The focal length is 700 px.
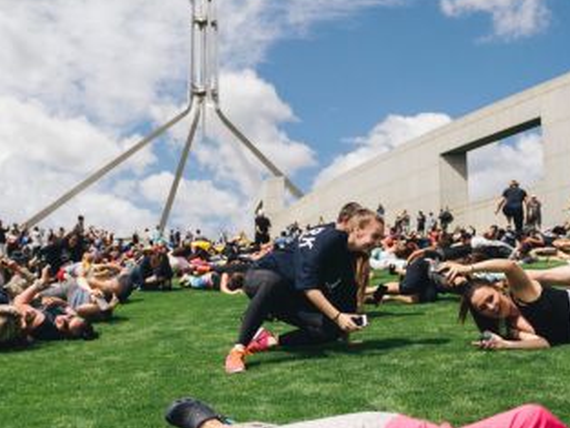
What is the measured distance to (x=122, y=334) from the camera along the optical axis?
339 inches

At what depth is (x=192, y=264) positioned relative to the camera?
1663 centimetres

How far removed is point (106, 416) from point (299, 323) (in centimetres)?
226

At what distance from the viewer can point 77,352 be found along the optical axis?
7303 mm

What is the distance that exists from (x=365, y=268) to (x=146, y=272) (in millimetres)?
8659

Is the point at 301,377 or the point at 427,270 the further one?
the point at 427,270

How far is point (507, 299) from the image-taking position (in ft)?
18.5

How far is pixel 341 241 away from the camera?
5.99 m

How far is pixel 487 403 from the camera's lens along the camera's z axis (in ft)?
13.8

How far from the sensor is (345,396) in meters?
4.61

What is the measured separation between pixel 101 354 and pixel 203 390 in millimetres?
2343

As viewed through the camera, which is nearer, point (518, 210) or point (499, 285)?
point (499, 285)

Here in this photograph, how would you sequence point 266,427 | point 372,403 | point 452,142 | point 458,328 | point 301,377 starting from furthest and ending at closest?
1. point 452,142
2. point 458,328
3. point 301,377
4. point 372,403
5. point 266,427

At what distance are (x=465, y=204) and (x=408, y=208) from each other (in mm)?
4652

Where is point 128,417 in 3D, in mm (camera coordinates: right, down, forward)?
(-955, 1250, 4477)

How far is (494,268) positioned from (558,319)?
1.04 m

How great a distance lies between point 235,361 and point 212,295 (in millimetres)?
7280

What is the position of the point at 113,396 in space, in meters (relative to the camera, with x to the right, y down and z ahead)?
(-1.20, 1.28, 5.12)

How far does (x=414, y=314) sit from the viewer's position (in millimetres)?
8710

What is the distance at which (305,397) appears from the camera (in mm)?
4623

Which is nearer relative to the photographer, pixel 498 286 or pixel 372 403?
pixel 372 403

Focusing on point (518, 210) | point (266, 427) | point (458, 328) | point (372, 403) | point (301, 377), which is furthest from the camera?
point (518, 210)

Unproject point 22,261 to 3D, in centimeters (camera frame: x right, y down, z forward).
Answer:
(-755, 135, 2103)
